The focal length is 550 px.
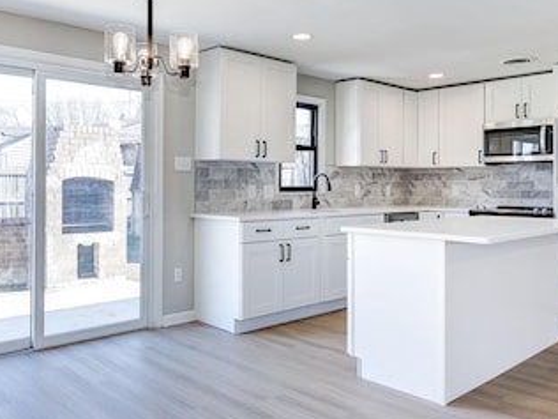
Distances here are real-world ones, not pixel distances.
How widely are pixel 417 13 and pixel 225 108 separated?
1699 mm

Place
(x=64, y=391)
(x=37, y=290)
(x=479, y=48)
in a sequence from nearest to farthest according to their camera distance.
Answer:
(x=64, y=391)
(x=37, y=290)
(x=479, y=48)

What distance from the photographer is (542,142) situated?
5620mm

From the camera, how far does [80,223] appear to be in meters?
4.11

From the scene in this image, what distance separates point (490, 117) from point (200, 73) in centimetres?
325

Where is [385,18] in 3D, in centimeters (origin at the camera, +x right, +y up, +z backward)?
(74, 135, -387)

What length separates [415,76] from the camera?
19.6ft

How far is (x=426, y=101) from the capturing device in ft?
21.8

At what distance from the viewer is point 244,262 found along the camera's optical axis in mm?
4413

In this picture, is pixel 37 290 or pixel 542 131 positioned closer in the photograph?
pixel 37 290

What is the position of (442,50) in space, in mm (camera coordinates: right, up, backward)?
(1405, 1385, -4818)

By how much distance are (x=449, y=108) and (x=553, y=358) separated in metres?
3.27

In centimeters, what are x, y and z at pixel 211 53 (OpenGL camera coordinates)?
(-59, 133, -463)

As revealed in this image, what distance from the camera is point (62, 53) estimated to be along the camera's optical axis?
12.8 ft

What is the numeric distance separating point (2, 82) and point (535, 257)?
3852mm

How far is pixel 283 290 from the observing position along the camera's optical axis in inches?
187

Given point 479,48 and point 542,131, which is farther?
point 542,131

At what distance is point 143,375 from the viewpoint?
3.42 metres

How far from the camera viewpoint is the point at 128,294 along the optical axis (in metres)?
4.46

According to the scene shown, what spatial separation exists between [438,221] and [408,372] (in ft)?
3.69

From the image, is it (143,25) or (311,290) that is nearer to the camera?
(143,25)

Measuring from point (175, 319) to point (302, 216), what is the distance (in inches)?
55.5

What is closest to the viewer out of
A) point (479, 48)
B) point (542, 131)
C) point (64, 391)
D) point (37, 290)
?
point (64, 391)
